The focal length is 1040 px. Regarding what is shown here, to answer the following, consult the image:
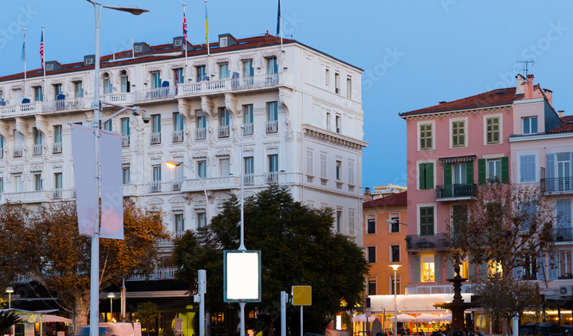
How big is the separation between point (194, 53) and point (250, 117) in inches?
260

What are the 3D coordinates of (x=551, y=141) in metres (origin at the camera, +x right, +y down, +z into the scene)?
(15.86, -1.60, 61.97)

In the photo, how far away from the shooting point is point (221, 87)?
239 feet

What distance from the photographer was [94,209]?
26.4 metres

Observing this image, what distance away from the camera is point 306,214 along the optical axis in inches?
2011

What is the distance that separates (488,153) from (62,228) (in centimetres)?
2623

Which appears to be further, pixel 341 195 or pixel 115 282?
pixel 341 195

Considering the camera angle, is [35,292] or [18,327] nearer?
[18,327]

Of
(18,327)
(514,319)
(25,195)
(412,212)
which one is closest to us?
(514,319)

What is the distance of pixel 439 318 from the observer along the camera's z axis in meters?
58.5

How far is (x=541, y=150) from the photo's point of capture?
62.2m

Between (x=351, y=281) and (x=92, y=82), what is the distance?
34.5m

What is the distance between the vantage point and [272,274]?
49.5m

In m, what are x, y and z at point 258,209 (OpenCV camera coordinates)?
(-1.39, 2.05, 51.78)

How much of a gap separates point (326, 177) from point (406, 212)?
800 centimetres

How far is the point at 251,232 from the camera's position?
50574mm

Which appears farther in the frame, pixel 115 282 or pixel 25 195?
pixel 25 195

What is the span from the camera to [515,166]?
6284 centimetres

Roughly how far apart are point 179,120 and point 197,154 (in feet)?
9.75

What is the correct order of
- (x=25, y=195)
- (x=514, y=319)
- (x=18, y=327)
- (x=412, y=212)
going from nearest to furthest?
1. (x=514, y=319)
2. (x=18, y=327)
3. (x=412, y=212)
4. (x=25, y=195)

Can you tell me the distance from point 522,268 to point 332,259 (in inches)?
613

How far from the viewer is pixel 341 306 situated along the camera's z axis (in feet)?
172

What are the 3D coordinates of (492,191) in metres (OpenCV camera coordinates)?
(11.10, 1.27, 55.79)
